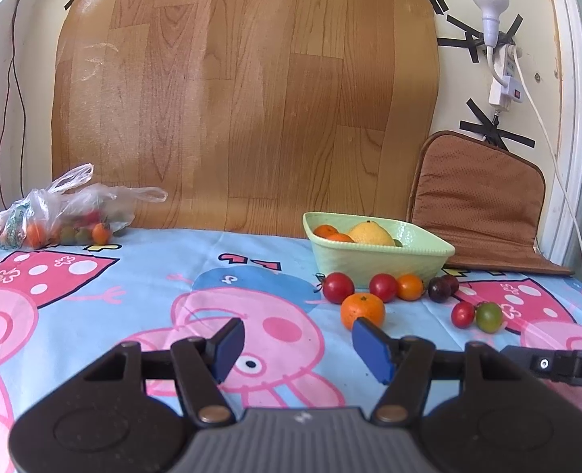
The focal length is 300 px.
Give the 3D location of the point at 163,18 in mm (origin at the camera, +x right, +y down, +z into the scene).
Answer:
(-231, -396, 399)

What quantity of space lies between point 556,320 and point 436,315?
17.7 centimetres

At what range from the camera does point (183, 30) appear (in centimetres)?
41.2

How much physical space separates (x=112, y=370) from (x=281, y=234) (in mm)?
446

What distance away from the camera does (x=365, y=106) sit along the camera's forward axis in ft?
1.518

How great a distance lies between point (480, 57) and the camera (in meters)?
0.444

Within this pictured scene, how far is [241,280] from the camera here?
1.017 ft

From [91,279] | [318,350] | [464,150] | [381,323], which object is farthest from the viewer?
[464,150]

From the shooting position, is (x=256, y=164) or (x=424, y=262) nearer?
(x=424, y=262)

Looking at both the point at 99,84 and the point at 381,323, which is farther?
the point at 99,84

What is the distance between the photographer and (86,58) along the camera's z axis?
40.6 cm

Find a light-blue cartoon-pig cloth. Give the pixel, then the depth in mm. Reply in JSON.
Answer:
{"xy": [142, 267], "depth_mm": 310}

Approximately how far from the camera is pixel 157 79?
44.1 centimetres

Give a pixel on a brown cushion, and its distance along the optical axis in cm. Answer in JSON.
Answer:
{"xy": [477, 203], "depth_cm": 51.5}

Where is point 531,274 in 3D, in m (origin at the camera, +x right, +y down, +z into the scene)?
(0.406, 0.058, 0.386)

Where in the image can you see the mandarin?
[362,310]

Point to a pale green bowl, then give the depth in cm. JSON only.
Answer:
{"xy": [376, 259], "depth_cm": 29.0}

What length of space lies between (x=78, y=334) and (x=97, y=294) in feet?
0.217

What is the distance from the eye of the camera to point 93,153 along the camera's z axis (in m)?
0.477

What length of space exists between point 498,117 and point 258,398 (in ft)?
2.147

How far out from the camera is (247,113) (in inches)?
18.38
